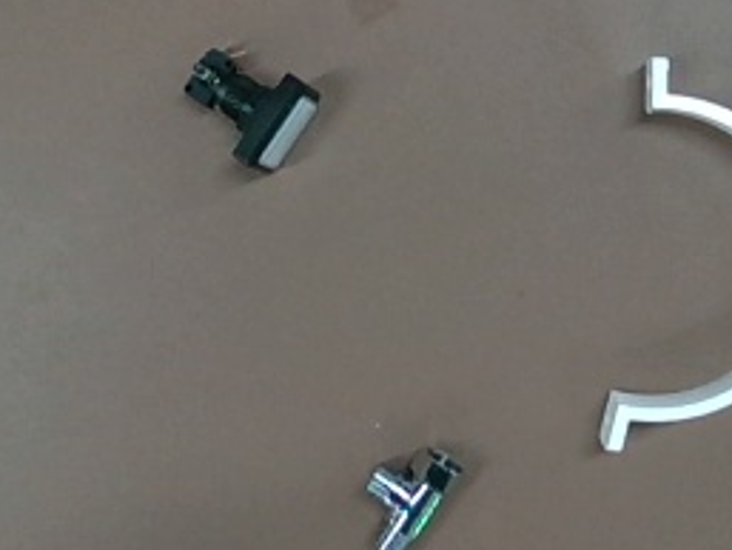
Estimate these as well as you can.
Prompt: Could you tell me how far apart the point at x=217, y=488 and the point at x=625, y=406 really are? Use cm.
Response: They're about 21.4 cm apart.

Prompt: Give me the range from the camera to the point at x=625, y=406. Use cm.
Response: The depth is 54.6 cm.

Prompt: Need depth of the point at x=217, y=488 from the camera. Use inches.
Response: 23.1 in.

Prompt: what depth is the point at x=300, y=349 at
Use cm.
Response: About 57.7 cm.

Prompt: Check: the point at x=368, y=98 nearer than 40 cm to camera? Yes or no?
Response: No

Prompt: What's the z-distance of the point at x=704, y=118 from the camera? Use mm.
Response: That's 538 mm.

